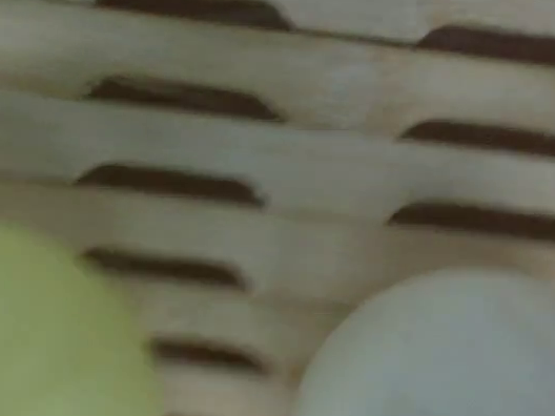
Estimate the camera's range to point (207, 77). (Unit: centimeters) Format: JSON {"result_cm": 14.6}
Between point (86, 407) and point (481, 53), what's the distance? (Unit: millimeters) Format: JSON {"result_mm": 80}
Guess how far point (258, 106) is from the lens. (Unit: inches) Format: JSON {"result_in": 5.8}
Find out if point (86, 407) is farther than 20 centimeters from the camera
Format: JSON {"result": false}
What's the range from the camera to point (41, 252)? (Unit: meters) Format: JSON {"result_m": 0.128}
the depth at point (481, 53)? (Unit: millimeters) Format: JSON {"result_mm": 151}
